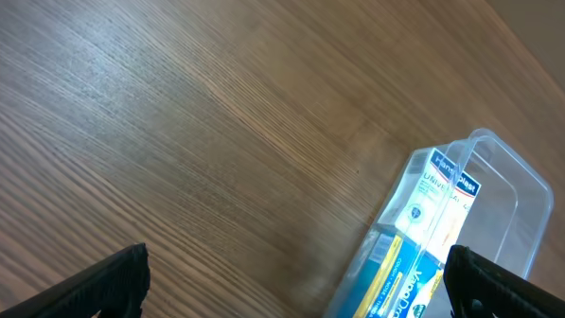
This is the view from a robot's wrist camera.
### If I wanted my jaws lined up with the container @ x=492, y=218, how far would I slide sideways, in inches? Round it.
10 in right.

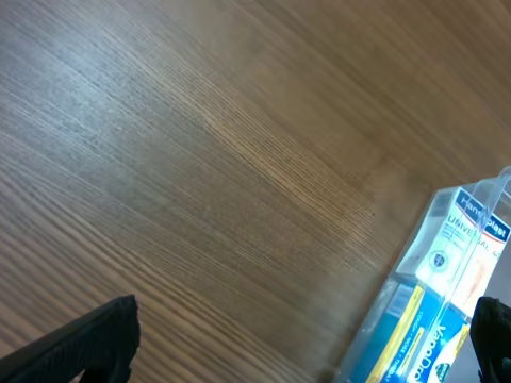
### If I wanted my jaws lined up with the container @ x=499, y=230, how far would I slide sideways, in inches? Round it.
8 in right.

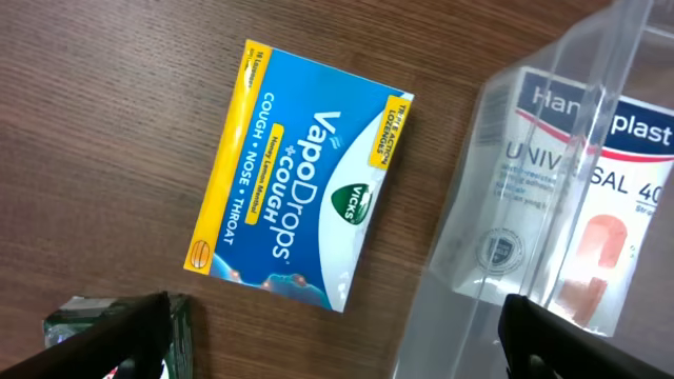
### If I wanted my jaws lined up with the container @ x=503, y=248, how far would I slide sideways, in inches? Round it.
3 in right.

